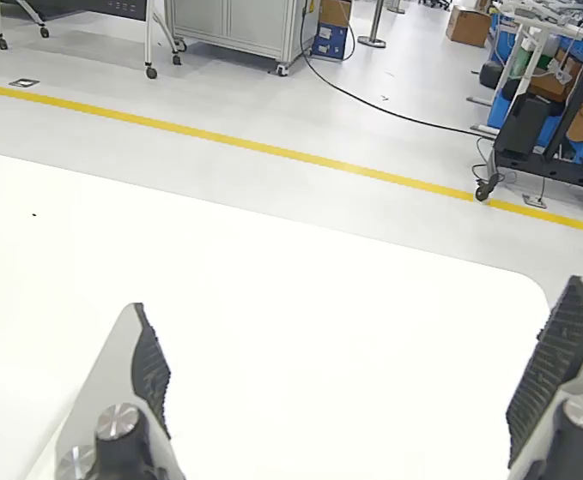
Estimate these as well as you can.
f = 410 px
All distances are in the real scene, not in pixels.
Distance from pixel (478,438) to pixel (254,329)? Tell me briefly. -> Straight-line distance, pixel (254,329) to pixel (478,438): 209 mm.
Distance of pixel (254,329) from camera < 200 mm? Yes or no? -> no
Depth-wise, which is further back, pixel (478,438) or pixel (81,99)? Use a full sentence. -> In terms of distance to the camera, between pixel (478,438) and pixel (81,99) the larger belongs to pixel (81,99).
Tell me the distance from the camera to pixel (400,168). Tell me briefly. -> The range from the camera to pixel (400,168) is 2169 mm.
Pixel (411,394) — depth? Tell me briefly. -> Pixel (411,394) appears at a camera distance of 329 mm.
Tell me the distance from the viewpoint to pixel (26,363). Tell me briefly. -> Pixel (26,363) is at a depth of 317 mm.
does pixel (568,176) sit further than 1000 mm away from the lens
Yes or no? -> yes
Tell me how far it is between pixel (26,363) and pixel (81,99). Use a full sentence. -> The vector from pixel (26,363) to pixel (81,99) has a length of 2363 mm.
